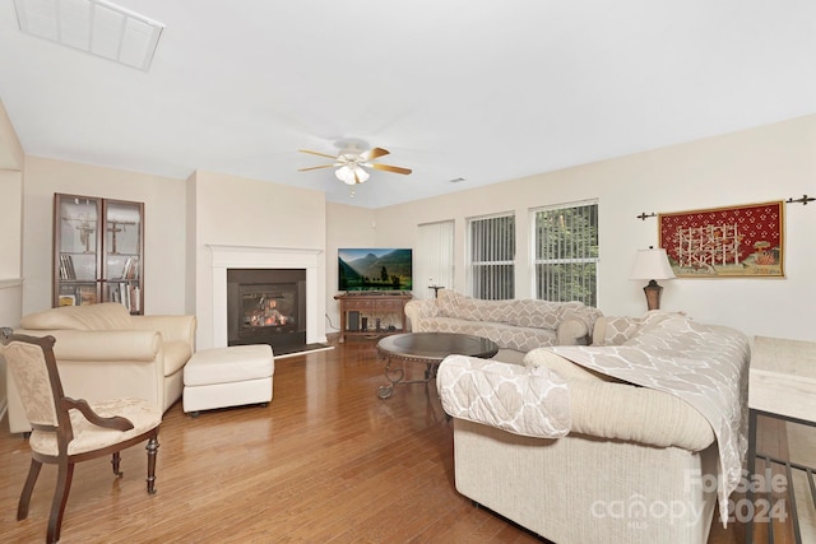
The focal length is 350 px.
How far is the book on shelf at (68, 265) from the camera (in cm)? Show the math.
Endpoints: (64, 254), (68, 279)
True size ≈ 30.3 cm
Size in pixels = √((68 − 64)² + (279 − 254)²) = 25 px
Distance = focal length × true size ÷ size in pixels = 350 × 30.3 ÷ 25 = 424.2 cm
